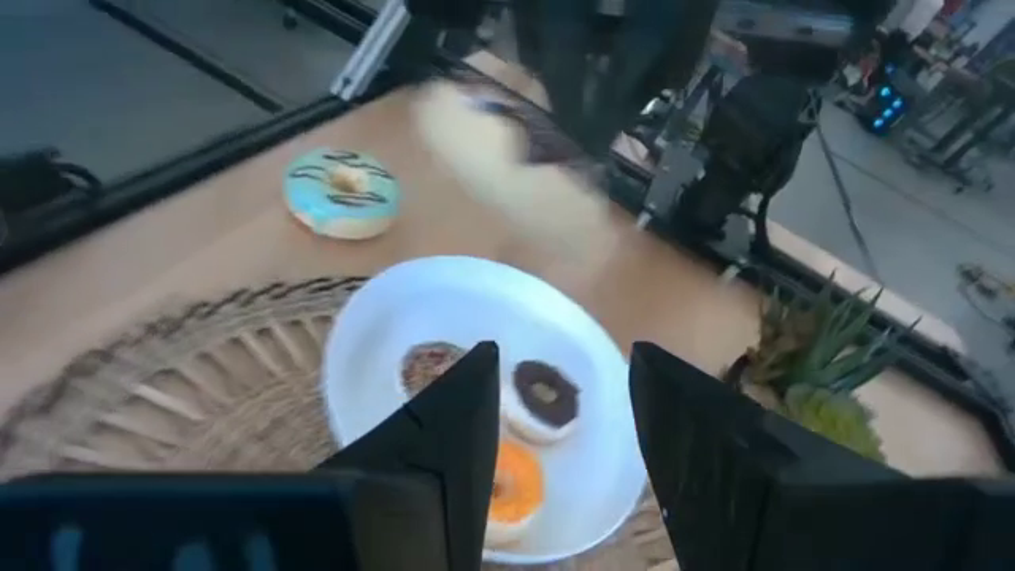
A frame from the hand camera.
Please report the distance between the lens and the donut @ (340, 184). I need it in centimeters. The donut @ (340, 184) sits about 36.3 cm away.
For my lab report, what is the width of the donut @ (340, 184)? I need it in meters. Roughly 0.077 m.
